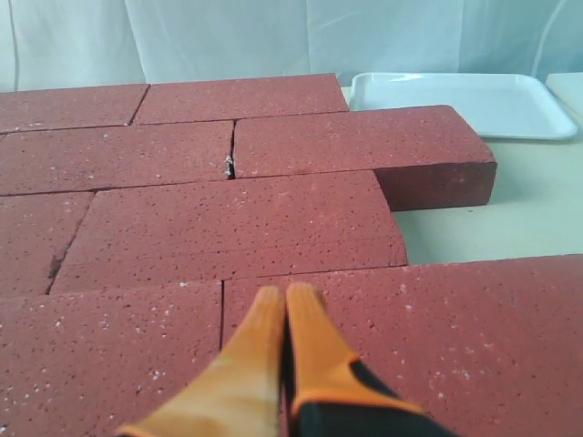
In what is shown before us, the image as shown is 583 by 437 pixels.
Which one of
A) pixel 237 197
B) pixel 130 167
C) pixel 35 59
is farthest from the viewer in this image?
pixel 35 59

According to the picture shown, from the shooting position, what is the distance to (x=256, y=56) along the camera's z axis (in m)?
0.667

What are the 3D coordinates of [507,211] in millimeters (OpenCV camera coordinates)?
(200, 11, 415)

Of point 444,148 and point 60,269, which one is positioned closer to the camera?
point 60,269

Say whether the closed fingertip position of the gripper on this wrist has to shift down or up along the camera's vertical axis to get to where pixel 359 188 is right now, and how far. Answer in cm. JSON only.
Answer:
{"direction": "up", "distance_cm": 4.1}

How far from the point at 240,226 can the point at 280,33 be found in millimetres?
406

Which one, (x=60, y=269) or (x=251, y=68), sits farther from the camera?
(x=251, y=68)

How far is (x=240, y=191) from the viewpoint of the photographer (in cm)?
37.3

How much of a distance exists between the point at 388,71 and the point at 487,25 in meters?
0.148

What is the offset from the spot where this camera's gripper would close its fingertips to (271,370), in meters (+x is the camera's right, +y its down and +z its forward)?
(-0.003, -0.003, -0.044)

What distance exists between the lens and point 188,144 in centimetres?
44.3

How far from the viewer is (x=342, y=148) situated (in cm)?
42.2

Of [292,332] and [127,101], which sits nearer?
[292,332]

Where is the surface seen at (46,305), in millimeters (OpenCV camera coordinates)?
(-150, 66, 281)

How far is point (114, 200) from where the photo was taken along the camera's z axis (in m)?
0.370

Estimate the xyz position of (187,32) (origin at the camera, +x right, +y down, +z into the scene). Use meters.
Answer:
(-0.147, -0.239, 0.646)

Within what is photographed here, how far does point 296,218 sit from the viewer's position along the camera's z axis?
1.115ft

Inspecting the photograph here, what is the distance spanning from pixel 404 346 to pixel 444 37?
539 mm

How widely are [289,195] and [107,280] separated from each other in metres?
0.148

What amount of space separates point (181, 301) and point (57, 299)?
0.259 feet

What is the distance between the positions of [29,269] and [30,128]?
9.22 inches

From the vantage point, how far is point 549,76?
63.9 cm

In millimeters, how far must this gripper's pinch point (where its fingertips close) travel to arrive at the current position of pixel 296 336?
31

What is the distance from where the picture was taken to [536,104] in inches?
23.02

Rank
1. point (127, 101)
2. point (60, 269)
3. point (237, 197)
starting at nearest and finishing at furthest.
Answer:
1. point (60, 269)
2. point (237, 197)
3. point (127, 101)

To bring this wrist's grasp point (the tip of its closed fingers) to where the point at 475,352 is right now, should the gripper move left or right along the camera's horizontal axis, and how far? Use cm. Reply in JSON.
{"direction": "right", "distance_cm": 9.9}

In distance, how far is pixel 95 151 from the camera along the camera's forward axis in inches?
17.21
